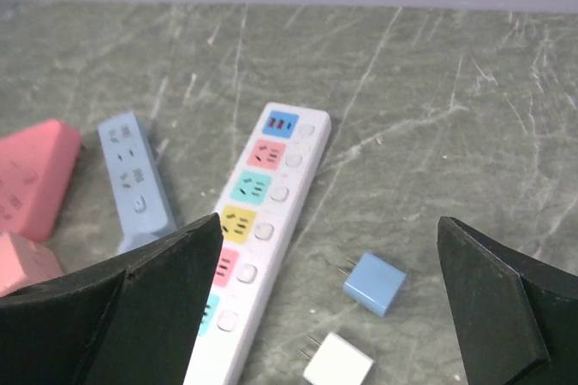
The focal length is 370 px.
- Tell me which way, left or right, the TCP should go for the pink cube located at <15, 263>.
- Left, I think.
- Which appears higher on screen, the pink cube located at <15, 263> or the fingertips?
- The fingertips are higher in the image.
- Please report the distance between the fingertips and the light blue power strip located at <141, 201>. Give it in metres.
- It measures 0.304 m.
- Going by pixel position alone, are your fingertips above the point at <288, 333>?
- Yes.
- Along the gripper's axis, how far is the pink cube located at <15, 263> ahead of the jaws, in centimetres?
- About 6.5 cm.
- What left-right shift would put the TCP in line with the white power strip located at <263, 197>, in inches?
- 3.0 in left or so.
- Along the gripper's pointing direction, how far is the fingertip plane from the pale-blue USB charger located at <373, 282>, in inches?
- Still 2.3 in.
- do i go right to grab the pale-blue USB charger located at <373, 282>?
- Yes.
